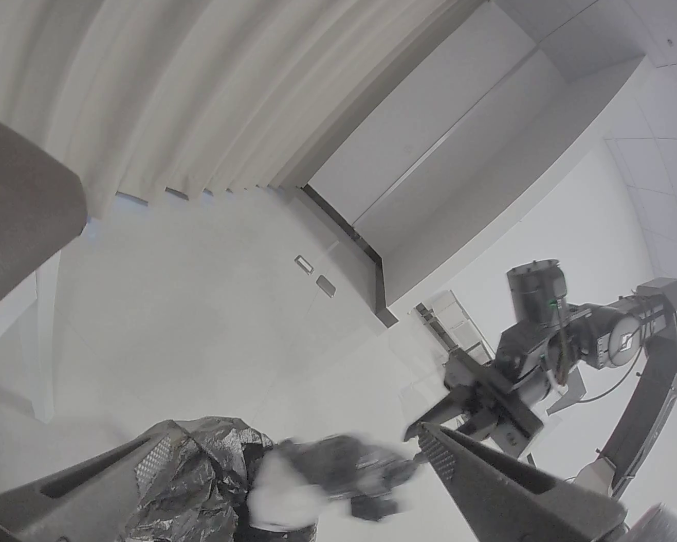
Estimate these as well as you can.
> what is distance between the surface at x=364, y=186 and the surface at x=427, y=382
192 cm.
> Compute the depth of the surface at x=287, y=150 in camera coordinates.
159 cm.
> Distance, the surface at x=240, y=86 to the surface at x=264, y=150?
49 cm.
